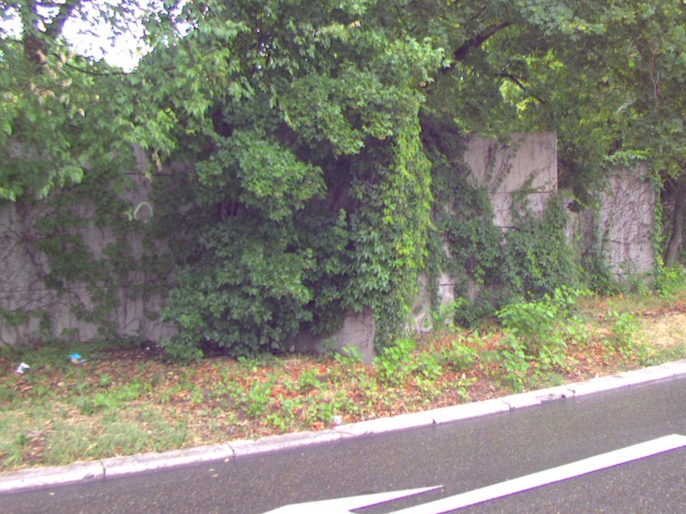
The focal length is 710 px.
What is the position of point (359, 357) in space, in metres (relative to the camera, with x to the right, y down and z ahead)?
(0.21, 1.17, 8.58)

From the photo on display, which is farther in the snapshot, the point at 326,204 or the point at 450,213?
the point at 450,213

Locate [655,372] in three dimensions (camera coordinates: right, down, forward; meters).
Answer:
(3.82, 1.36, 8.64)

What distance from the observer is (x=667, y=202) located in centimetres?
1906

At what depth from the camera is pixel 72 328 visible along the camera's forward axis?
917cm

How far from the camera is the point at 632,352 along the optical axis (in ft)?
31.2

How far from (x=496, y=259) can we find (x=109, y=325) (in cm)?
608

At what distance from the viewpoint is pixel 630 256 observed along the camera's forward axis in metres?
15.6

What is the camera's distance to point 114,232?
31.6 ft

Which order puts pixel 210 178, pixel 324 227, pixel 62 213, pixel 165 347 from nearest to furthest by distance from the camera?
pixel 210 178 → pixel 165 347 → pixel 324 227 → pixel 62 213

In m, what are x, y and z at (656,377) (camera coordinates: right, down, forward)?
(3.82, 1.42, 8.63)

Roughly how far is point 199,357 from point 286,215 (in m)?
1.81

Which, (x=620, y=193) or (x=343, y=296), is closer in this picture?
(x=343, y=296)

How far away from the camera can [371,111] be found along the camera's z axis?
7.18 meters

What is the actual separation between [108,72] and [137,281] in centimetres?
405

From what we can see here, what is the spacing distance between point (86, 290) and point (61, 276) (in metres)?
0.38

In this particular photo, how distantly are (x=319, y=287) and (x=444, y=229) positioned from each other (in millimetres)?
3783

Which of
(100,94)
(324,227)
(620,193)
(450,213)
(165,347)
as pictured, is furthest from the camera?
(620,193)

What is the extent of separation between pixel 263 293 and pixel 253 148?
1.66m

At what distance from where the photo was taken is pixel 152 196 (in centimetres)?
981

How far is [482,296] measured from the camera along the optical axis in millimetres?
11887

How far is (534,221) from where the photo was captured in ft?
39.0

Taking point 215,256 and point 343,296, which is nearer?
point 215,256
